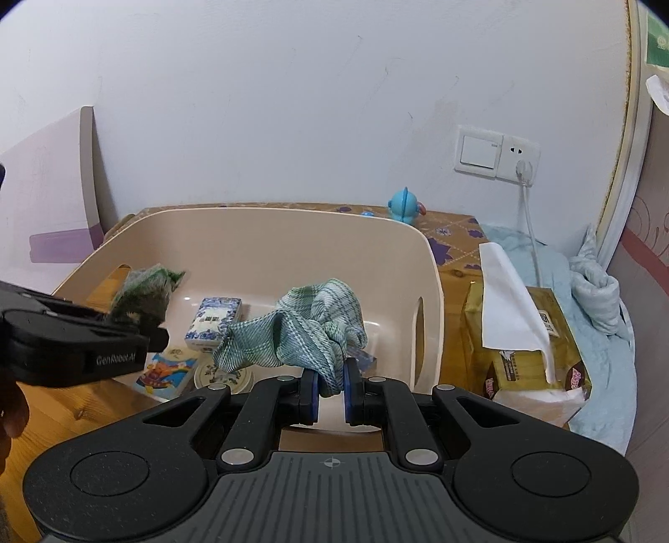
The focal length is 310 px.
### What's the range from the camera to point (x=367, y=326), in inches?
12.5

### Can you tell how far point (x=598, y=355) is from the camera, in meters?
0.358

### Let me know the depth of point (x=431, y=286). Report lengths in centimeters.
20.5

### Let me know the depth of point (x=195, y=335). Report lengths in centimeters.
28.3

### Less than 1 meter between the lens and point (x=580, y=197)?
yes

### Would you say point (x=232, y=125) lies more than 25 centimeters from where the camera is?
yes

